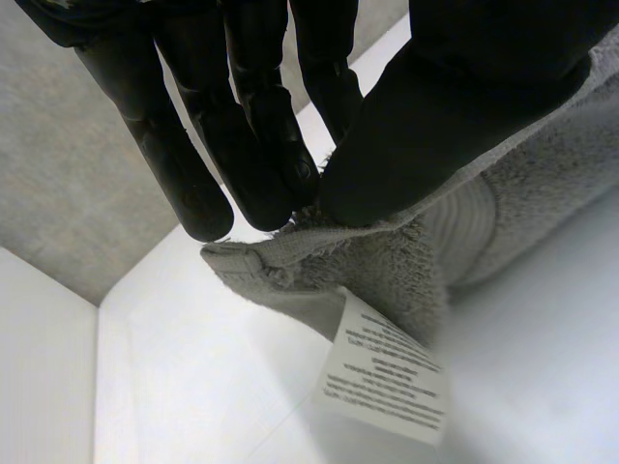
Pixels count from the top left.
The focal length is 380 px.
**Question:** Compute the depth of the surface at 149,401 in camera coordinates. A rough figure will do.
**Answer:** 17 in

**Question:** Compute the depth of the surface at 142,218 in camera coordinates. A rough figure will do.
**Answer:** 28 in

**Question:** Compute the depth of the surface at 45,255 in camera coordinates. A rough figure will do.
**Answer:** 26 in

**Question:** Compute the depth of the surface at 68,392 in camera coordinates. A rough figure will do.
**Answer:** 19 in

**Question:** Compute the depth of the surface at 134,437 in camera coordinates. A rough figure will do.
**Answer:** 16 in

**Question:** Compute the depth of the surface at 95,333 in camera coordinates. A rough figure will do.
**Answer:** 25 in

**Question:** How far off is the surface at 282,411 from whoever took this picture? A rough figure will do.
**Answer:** 13 in

